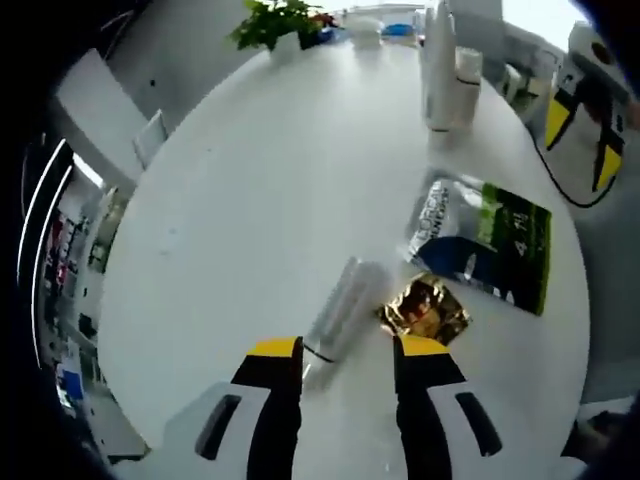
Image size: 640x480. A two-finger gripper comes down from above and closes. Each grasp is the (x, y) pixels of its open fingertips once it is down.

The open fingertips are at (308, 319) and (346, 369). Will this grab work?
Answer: Yes

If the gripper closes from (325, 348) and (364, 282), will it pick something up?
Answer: No

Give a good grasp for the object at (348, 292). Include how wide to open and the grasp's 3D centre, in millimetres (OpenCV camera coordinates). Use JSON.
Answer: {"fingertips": [[322, 299], [374, 326]], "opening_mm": 49, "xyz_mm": [5, 53, 165]}

